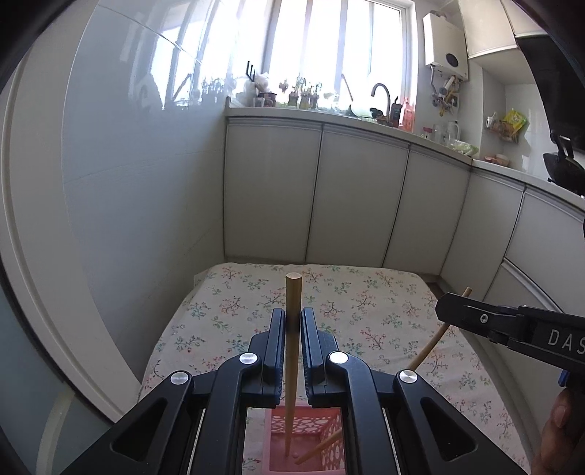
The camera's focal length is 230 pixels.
[request] Work out how far point x=240, y=246 is from the camera's viewpoint. Round it.
[reply] 107 centimetres
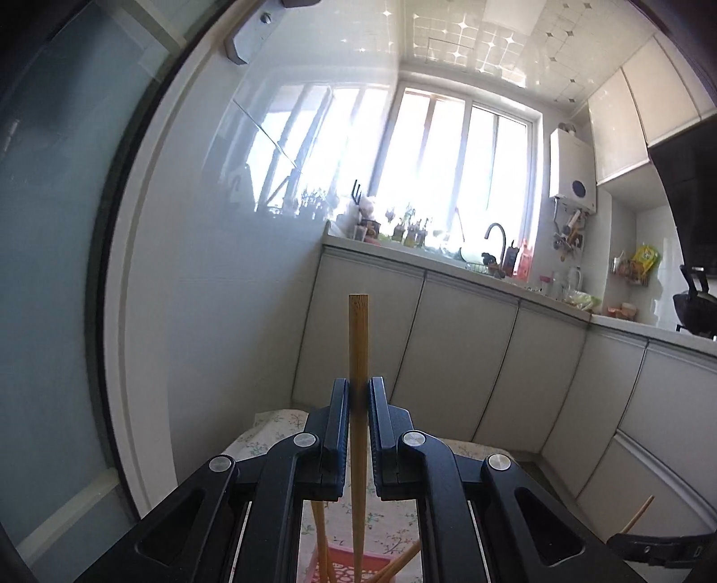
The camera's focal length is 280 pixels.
[request] Work out how far point x=313, y=204 is from the camera's viewpoint. Round it.
[reply] 82 centimetres
